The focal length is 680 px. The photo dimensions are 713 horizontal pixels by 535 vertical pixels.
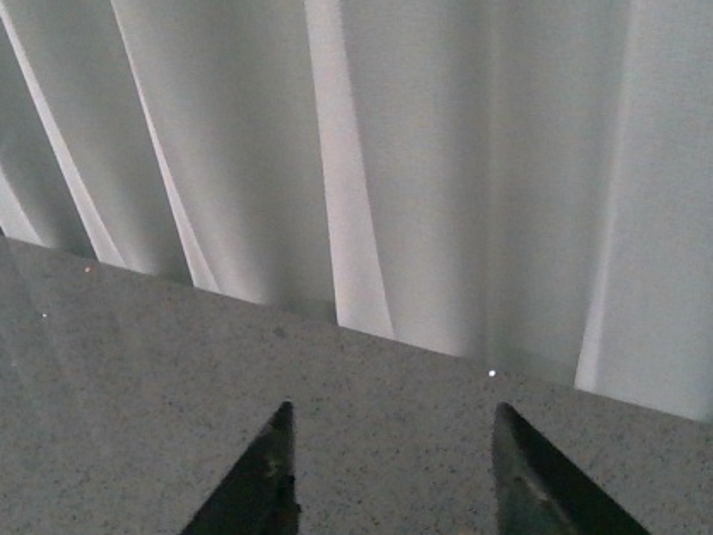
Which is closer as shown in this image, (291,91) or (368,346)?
(291,91)

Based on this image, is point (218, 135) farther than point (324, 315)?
No

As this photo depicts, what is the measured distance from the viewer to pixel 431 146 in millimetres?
425

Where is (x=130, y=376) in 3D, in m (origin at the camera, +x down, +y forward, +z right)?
(0.088, 0.535, -0.180)

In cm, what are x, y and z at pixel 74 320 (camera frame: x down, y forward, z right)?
(4.8, 60.6, -25.7)

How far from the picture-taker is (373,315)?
0.532 meters

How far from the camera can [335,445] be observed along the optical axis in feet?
1.491

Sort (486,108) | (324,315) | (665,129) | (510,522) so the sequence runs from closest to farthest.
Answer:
1. (510,522)
2. (665,129)
3. (486,108)
4. (324,315)

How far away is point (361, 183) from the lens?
1.472ft

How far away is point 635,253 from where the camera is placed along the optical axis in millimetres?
392

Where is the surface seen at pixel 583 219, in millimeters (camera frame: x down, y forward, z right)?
(-29, 417, 137)

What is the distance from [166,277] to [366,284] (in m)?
0.244

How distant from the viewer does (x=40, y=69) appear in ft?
1.759

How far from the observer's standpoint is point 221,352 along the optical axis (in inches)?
21.54

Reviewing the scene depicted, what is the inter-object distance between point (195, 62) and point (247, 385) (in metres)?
0.238

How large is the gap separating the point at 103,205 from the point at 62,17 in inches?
6.72

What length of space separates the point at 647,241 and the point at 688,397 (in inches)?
4.94

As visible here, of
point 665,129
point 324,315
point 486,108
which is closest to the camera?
point 665,129

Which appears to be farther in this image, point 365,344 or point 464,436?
point 365,344

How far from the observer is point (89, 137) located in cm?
57.6

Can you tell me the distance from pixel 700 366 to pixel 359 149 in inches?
9.86

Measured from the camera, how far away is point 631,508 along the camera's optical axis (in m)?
0.392

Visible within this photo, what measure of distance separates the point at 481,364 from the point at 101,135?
369 mm
